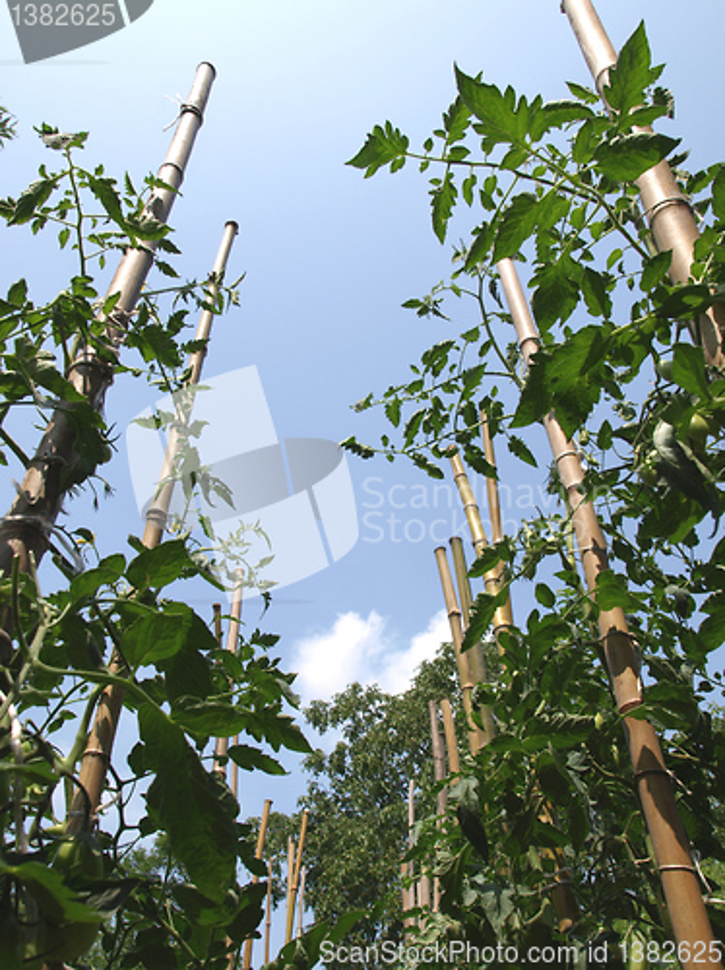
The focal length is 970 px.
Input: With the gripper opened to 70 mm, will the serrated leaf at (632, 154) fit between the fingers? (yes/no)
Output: Yes.
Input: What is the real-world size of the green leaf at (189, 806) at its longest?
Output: 98 mm.
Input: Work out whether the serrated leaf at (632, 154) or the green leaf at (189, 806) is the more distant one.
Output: The serrated leaf.
